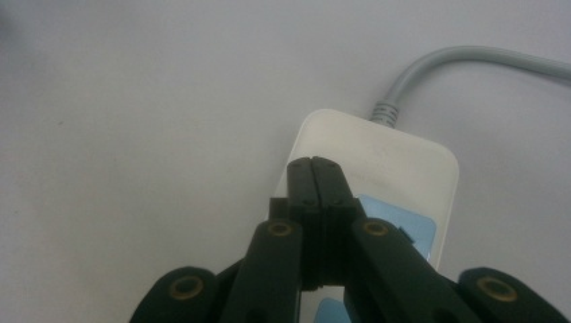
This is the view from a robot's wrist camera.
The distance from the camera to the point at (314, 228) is 0.077 m.
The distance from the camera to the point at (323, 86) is 0.168 m.
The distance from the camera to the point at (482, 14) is 0.178 m.
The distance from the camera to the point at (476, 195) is 0.149 m.
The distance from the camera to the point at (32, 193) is 0.157 m.
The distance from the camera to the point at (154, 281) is 0.143 m.
